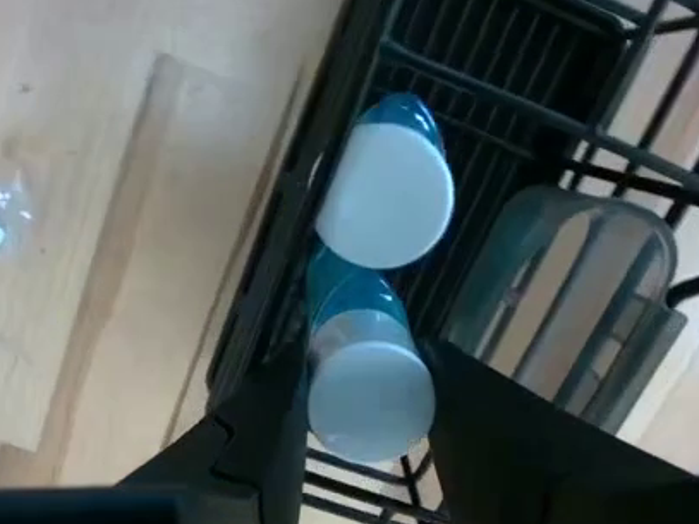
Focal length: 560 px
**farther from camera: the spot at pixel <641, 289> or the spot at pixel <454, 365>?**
The spot at pixel <641, 289>.

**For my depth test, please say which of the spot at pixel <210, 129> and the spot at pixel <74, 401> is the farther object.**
The spot at pixel <74, 401>.

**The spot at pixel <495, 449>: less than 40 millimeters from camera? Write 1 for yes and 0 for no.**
0

